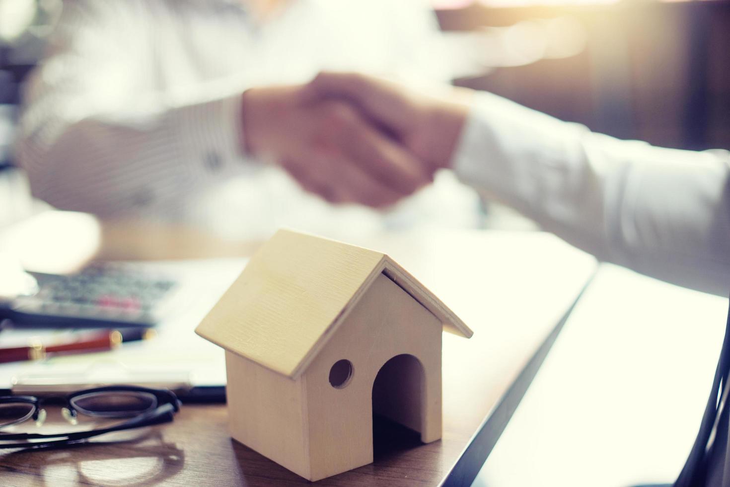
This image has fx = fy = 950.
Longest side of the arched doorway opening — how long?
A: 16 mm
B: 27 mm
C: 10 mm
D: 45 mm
D
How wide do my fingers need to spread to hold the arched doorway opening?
23 mm.
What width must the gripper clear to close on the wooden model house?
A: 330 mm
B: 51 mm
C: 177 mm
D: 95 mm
D
